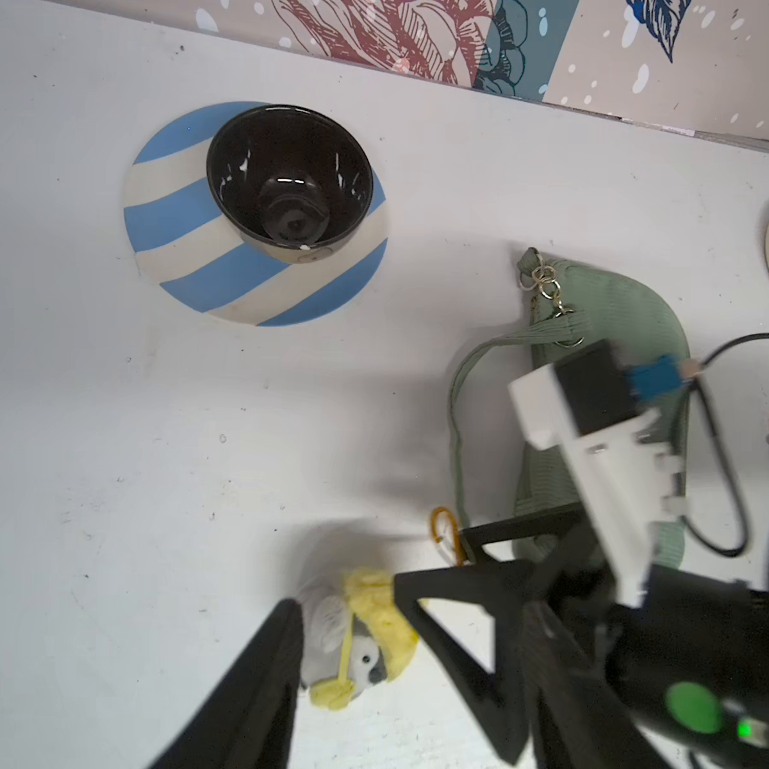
**Question:** Checking alignment with the sage-green ribbed bag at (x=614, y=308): does the arm go left or right? Tell me briefly.
**Answer:** right

**Question:** Estimate the camera's range to the sage-green ribbed bag. [m] Answer in a sentence.
**Answer:** Its depth is about 0.418 meters.

